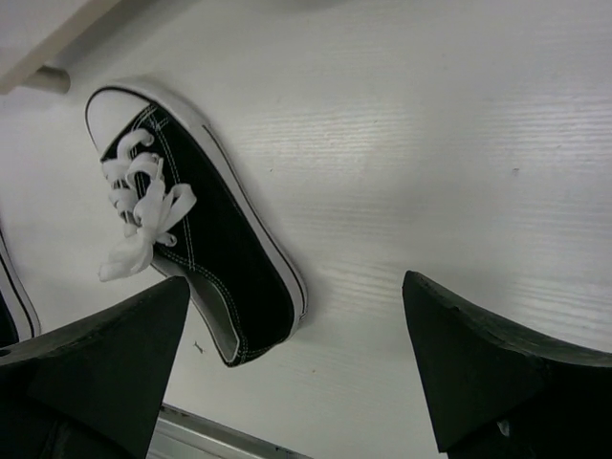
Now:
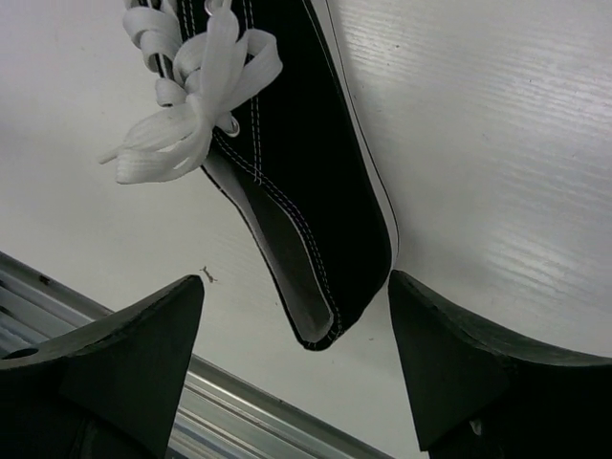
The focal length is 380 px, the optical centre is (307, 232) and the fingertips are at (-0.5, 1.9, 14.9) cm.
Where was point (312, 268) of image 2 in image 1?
[229, 315]
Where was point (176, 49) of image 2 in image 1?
[134, 206]
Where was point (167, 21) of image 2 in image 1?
[130, 192]
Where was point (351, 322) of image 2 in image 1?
[262, 352]
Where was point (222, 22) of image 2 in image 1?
[155, 185]
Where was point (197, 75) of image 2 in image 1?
[143, 217]
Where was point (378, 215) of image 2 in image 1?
[273, 271]
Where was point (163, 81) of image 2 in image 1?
[126, 224]
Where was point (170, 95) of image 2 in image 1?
[130, 230]
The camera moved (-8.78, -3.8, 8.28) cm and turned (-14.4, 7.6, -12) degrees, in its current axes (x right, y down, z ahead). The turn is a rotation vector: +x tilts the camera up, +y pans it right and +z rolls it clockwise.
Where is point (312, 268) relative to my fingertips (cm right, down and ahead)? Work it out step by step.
In image 1: (229, 315)
Lens distortion: small
Corrected for the turn = (229, 315) rotated by (14.4, -7.6, 12) degrees = (171, 196)
Disparity in x = 171 - 312 = -141 px
Pixels from centre = 171 - 307 = -136 px
Depth = (focal length * move right - pixels from centre * move ahead) / disparity = (380 * (-8.78) - (-136) * 8.28) / (-141) = (-3336.4 - (-1126.08)) / (-141) = -2210.32 / (-141) = 15.7 cm
Right of the camera = (x - centre x) * depth / focal length = (312 - 307) * 15.7 / 380 = 0.2 cm
Down from the camera = (y - centre y) * depth / focal length = (268 - 232) * 15.7 / 380 = 1.5 cm
Offset = (right, down, depth) - fingertips = (0.2, 1.5, 15.7) - (-0.5, 1.9, 14.9) = (0.7, -0.4, 0.8) cm
Would the fingertips close on that exact spot? maybe
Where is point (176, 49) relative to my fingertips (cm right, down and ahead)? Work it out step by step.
In image 1: (134, 206)
Lens distortion: small
Corrected for the turn = (134, 206) rotated by (14.4, -7.6, 12) degrees = (76, 53)
Disparity in x = 76 - 176 = -100 px
Pixels from centre = 76 - 307 = -231 px
Depth = (focal length * move right - pixels from centre * move ahead) / disparity = (380 * (-8.78) - (-231) * 8.28) / (-100) = (-3336.4 - (-1912.68)) / (-100) = -1423.72 / (-100) = 14.2 cm
Right of the camera = (x - centre x) * depth / focal length = (176 - 307) * 14.2 / 380 = -4.9 cm
Down from the camera = (y - centre y) * depth / focal length = (49 - 232) * 14.2 / 380 = -6.8 cm
Offset = (right, down, depth) - fingertips = (-4.9, -6.8, 14.2) - (-0.5, 1.9, 14.9) = (-4.4, -8.7, -0.7) cm
Would the fingertips close on that exact spot? no
